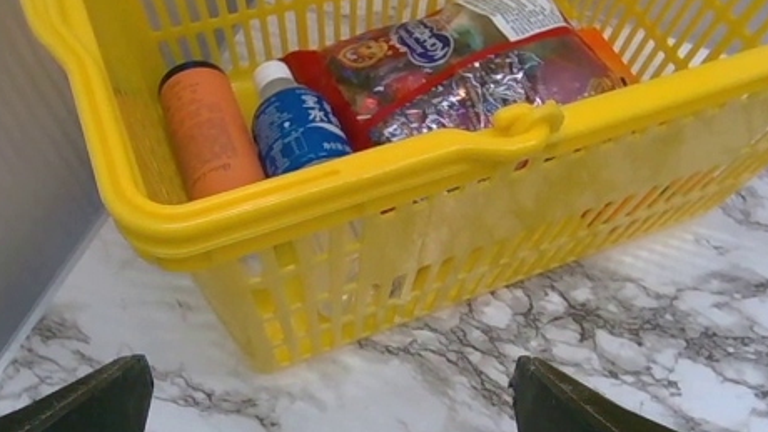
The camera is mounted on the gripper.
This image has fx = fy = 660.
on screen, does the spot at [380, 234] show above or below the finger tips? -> Above
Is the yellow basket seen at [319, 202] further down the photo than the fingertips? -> No
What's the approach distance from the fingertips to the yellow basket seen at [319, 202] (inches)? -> 3.3 inches
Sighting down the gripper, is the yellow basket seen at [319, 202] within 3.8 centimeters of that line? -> Yes
